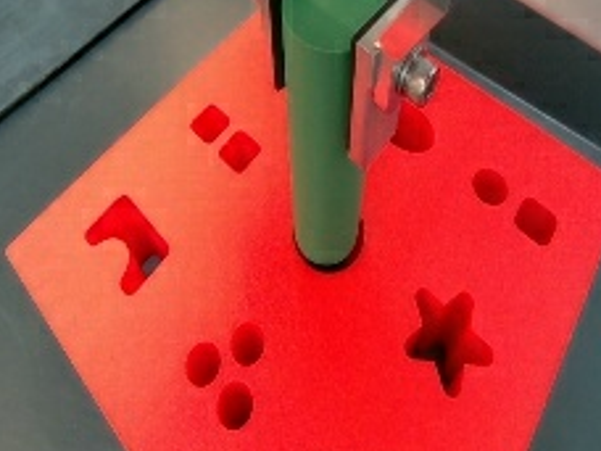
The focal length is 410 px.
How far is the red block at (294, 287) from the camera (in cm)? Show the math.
Actual size ≈ 24.6 cm
Edges: (59, 198), (552, 386)
Size in the image = √((552 − 59)² + (386 − 198)²) = 528 px
Distance = focal length × actual size ÷ size in the image = 410 × 24.6 ÷ 528 = 19.1 cm
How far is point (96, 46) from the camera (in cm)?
34.3
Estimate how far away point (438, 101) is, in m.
0.242
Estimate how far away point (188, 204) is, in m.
0.214
